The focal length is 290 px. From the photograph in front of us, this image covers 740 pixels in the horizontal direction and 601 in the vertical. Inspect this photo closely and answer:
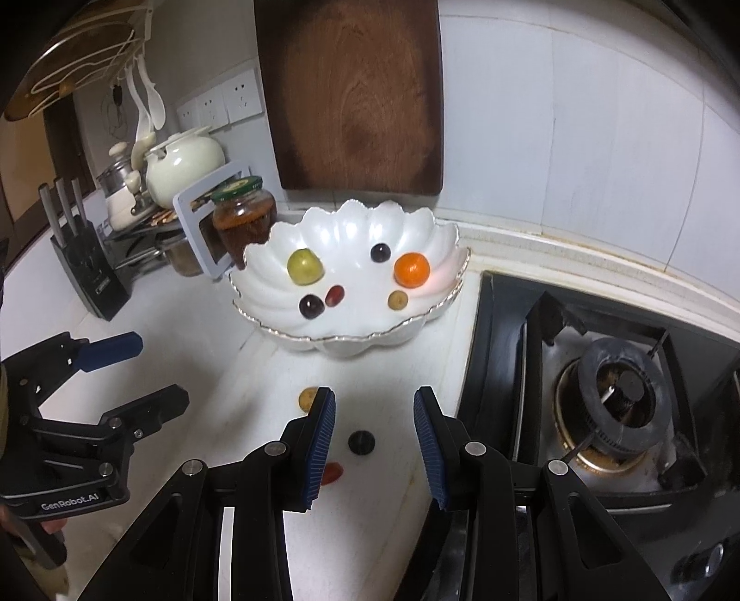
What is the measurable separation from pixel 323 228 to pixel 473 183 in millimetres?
236

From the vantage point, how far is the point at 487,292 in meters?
0.34

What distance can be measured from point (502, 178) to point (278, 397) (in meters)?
0.39

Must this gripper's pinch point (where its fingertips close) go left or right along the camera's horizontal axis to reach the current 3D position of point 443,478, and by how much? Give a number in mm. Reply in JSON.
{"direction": "right", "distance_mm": 19}

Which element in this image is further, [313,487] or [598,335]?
[598,335]

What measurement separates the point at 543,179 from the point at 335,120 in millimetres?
297

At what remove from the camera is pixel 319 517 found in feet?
0.60

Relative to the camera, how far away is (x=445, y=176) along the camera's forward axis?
1.196 ft

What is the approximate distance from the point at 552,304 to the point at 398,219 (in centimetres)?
25.8

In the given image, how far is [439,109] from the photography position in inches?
10.68

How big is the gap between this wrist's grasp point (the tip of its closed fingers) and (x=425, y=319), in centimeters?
13.3

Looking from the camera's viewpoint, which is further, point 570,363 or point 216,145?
point 216,145

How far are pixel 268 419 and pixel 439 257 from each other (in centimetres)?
27.9

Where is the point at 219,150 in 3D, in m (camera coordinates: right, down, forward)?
(-0.278, -0.301, 0.394)

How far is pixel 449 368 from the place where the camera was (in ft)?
0.91

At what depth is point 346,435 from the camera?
237 millimetres

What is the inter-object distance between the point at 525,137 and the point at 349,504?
0.45 meters

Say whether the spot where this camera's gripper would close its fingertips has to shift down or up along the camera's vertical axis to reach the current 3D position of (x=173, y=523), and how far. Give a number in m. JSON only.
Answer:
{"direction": "down", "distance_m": 0.018}

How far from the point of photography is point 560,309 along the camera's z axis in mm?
236

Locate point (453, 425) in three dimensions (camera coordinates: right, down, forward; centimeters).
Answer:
(2.8, 3.8, 9.3)

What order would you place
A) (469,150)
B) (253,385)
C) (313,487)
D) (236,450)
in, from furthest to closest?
(469,150) > (253,385) > (236,450) > (313,487)

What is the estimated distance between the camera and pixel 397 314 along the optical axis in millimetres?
324

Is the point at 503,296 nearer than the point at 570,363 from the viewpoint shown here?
No

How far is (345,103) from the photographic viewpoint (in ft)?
0.99

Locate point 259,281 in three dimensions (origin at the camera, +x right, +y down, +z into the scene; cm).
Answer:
(-15.0, -4.7, 35.0)

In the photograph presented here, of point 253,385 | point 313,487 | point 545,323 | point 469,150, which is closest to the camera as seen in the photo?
point 313,487

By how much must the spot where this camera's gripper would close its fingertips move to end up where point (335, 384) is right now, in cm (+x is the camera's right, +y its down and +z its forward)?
(-4.0, 3.0, 14.8)
